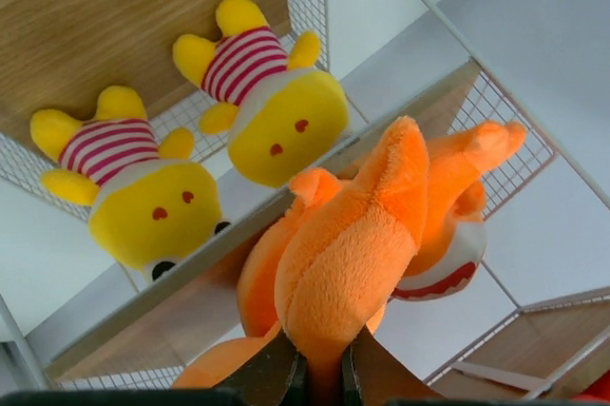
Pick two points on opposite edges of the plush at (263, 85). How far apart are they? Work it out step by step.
Actual size ≈ 13.9 cm
Opposite edges: (206, 133), (318, 40)
Size in pixels = √((318 − 206)² + (133 − 40)²) = 146 px
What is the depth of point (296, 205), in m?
0.214
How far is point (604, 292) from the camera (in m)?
0.276
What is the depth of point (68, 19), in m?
0.308
